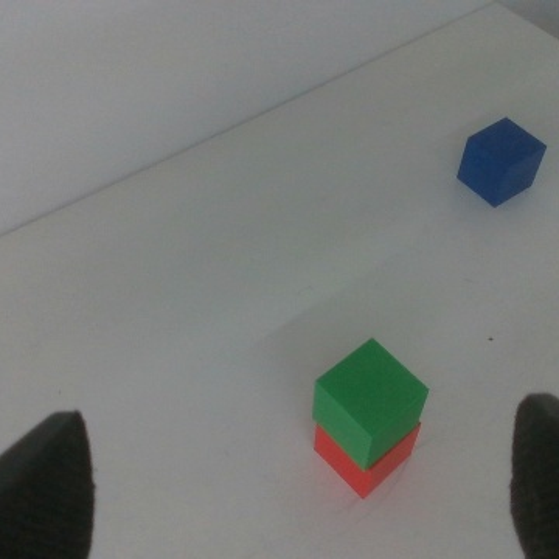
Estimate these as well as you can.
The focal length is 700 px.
Moving the green cube located at 370,395 over to the blue cube located at 505,152 requires a horizontal shift in the frame to the right.
the blue cube located at 505,152 is the destination; in depth from the camera, the green cube located at 370,395 goes farther
Vertical direction of the blue cube located at 505,152 from the green cube located at 370,395 in the frame: up
